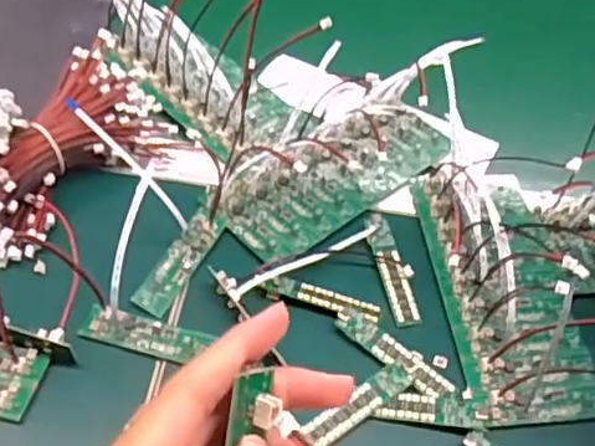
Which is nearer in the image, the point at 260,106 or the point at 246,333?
the point at 246,333

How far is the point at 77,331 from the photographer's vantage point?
1.416 ft

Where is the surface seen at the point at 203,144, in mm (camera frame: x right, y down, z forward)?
(-72, -60, 544)

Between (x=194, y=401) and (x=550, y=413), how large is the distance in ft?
0.96

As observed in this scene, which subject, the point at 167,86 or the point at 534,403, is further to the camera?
the point at 167,86

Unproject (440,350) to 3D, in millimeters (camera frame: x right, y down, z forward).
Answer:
(90, 80, 444)

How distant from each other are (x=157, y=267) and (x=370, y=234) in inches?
5.78

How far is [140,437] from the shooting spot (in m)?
0.19

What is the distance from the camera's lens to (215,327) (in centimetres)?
44.0

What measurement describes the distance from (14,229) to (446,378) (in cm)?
29.2

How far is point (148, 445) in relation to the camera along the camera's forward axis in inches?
7.32

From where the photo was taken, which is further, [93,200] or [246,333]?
[93,200]

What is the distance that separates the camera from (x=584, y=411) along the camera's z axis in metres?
0.42

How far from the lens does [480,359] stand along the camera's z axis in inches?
17.06

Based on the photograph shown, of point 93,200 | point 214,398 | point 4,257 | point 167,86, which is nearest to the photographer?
point 214,398

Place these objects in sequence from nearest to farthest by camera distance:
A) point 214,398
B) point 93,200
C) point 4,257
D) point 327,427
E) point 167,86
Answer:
point 214,398, point 327,427, point 4,257, point 93,200, point 167,86

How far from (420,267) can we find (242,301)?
0.409 ft

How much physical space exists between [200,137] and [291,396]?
0.35 meters

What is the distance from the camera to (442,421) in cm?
40.9

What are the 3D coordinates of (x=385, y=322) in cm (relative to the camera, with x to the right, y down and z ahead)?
(5.6, 6.4, 45.3)

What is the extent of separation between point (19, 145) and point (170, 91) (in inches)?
5.35

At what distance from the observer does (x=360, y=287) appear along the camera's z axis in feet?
1.54

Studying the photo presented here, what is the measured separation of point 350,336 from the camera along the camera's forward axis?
440mm
